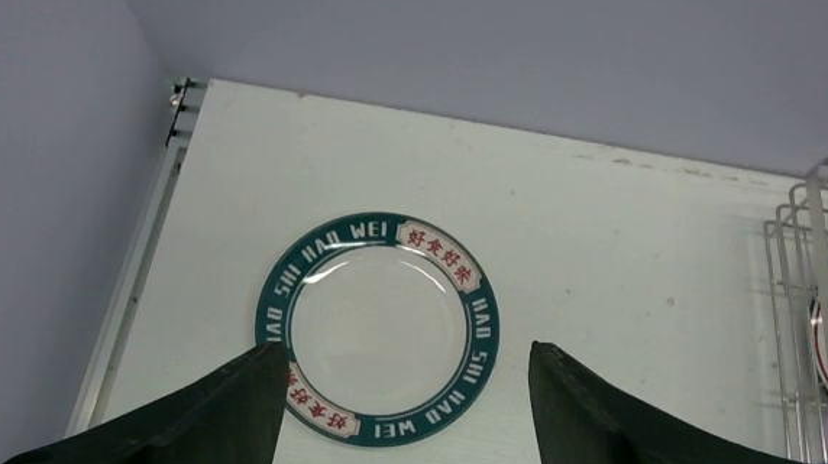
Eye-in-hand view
**In a straight line, how far is the plate at column 381, row 307 from the fingertips? Measure in cm. Round it. Return JSON.**
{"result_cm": 33}

